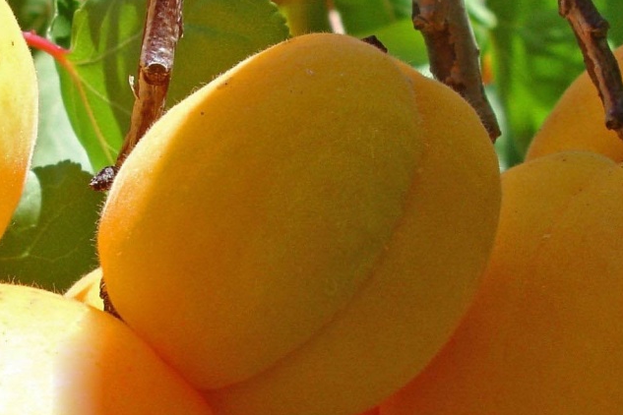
[request] Looking at the picture, what's the actual width of the ripe apricot located at (302,230)? Tell me briefly.
[reply] Just about 4.2 centimeters.
[request] Which of the broad green leaf located at (121,27) and the apricot located at (601,390) is at the greater distance from the camera? Tell me briefly.
[reply] The broad green leaf is deeper.
